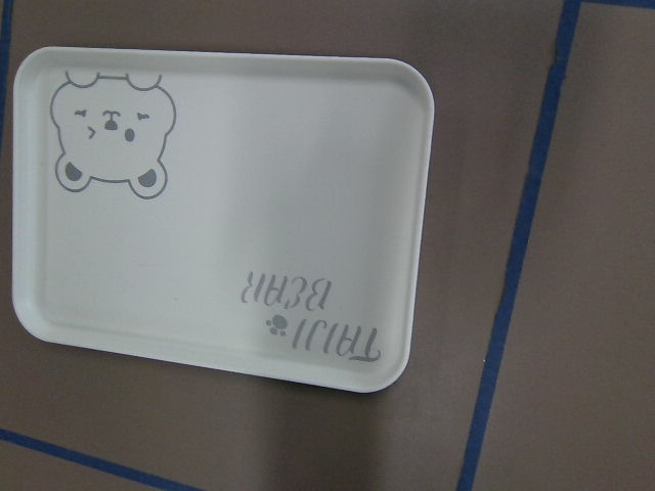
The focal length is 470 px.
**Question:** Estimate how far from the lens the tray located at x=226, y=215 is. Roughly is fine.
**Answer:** about 34 centimeters

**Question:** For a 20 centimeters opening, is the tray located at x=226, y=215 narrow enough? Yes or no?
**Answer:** no

